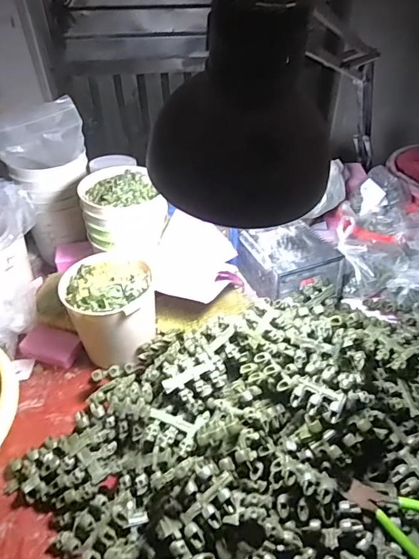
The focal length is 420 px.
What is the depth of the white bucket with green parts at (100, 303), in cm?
56.0
